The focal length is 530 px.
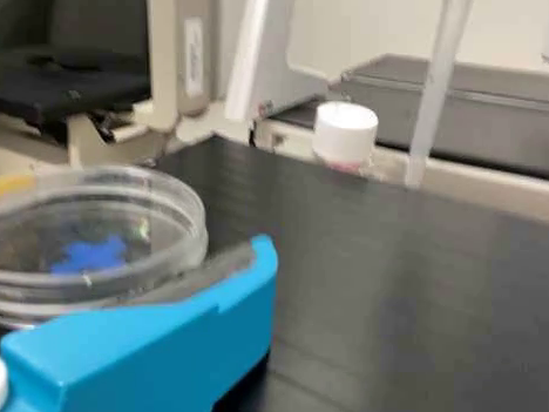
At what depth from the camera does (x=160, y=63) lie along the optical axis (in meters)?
0.374

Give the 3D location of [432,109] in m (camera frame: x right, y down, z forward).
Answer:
(0.103, -0.063, 0.344)

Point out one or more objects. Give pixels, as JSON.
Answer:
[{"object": "dish", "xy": [21, 283]}]

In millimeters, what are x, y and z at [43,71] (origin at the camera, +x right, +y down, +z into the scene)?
(-191, -112, 434)

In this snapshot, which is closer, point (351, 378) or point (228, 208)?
point (351, 378)

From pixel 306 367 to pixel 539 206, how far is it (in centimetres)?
27.8

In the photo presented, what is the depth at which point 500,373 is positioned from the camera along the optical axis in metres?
0.167

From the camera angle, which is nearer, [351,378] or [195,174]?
[351,378]

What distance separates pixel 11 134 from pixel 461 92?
1.688 ft

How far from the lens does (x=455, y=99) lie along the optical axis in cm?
61.6

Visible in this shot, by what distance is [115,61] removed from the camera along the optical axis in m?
0.514

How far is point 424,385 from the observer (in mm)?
159

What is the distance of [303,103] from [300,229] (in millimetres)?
272

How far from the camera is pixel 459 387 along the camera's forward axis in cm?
16.0

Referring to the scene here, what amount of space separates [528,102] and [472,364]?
54.2 cm

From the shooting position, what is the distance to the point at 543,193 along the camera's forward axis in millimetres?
368

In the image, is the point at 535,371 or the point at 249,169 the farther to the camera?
the point at 249,169

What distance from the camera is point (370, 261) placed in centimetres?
22.4
